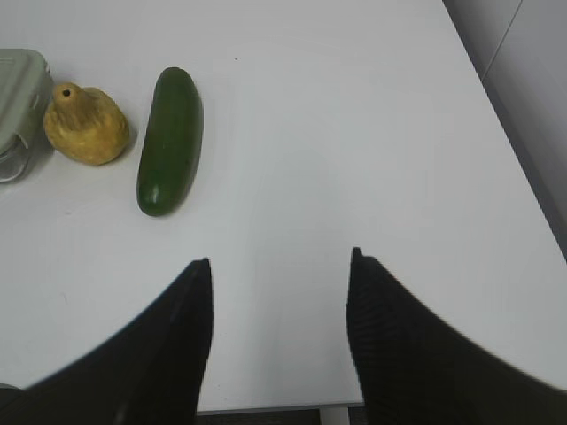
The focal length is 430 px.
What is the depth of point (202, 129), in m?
0.450
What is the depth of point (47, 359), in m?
0.320
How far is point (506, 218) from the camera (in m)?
0.404
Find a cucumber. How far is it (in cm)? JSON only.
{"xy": [170, 140], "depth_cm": 40.0}
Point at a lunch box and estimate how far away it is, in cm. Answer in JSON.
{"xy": [19, 97], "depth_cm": 39.3}
